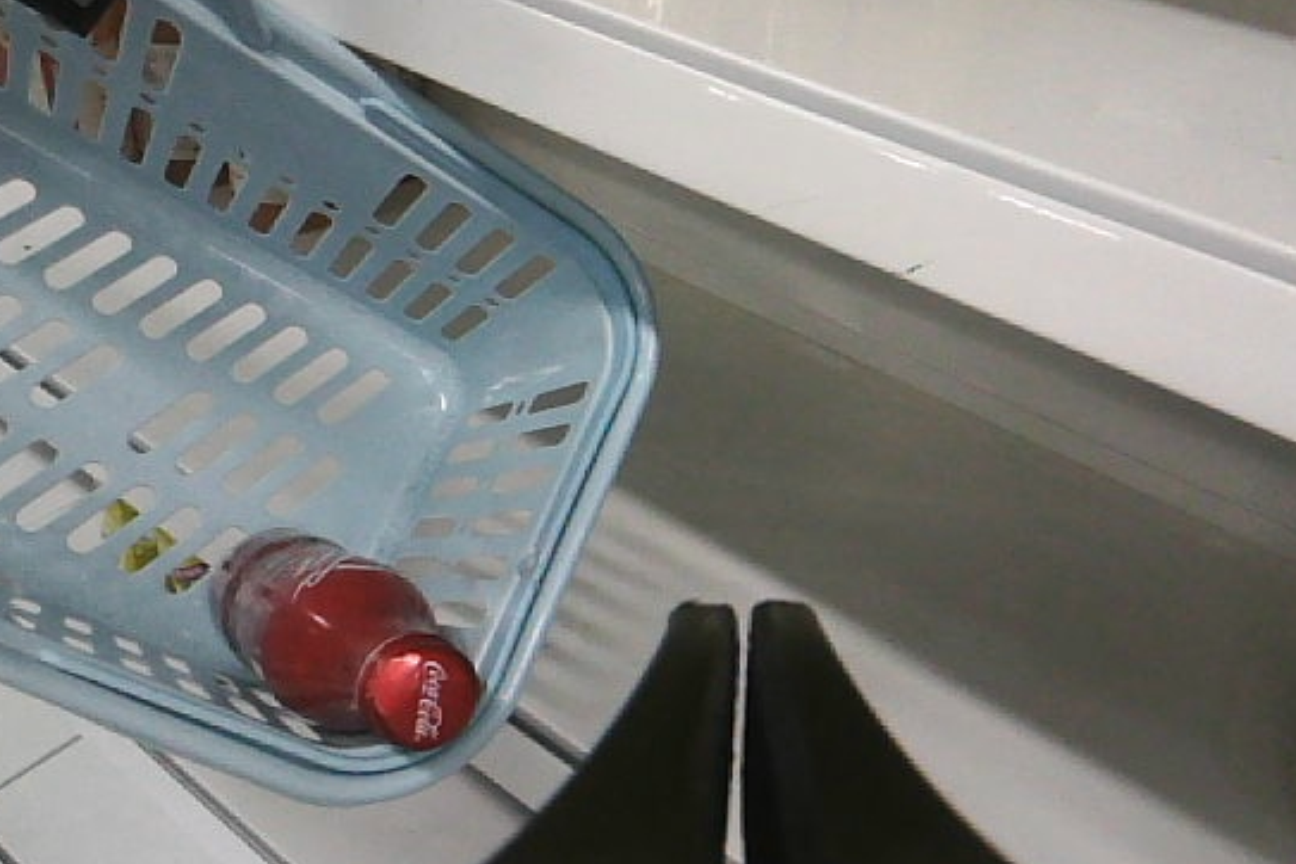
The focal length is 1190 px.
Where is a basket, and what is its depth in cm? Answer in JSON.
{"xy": [127, 337], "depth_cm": 43.0}
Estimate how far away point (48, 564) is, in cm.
38.8
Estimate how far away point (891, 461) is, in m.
0.665
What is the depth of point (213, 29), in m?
0.370
